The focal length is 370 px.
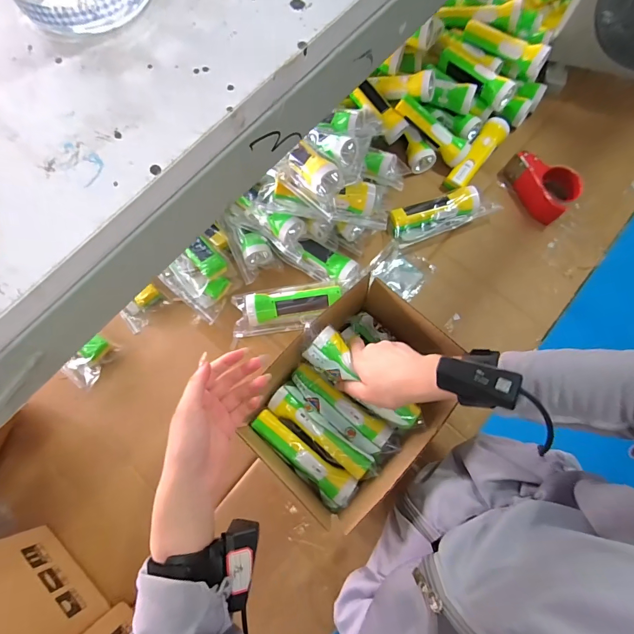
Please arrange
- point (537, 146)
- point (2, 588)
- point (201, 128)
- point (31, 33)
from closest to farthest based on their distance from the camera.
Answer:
point (201, 128)
point (31, 33)
point (2, 588)
point (537, 146)

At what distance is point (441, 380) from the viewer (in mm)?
354

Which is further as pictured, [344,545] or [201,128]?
[344,545]

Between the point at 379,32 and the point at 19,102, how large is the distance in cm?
21.3

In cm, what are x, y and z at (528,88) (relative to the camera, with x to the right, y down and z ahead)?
(43.8, -47.5, 76.9)

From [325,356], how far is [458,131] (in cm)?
59.2

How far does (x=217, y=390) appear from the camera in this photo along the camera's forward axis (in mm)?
405

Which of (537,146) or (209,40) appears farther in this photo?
(537,146)

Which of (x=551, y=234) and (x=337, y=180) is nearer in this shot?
(x=337, y=180)

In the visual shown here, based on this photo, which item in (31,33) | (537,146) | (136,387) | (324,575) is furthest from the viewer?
(537,146)

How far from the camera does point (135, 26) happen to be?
20.2 centimetres

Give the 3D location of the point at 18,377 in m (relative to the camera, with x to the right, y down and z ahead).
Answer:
(-0.148, 0.030, 0.184)

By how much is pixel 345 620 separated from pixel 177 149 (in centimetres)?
52.3

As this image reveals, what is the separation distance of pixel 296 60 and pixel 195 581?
38.3cm

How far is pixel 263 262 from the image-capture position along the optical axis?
27.81 inches

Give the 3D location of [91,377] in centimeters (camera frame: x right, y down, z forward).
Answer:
(-39.8, 10.6, 65.5)

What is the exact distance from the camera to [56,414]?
0.63 meters

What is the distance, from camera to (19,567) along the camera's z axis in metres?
0.50

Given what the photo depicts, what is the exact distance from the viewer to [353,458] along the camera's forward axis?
50.3 cm

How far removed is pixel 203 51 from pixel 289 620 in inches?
27.10

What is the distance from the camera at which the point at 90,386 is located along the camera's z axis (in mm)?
651

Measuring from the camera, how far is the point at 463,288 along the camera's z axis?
0.70 m

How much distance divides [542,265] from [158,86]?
722 mm
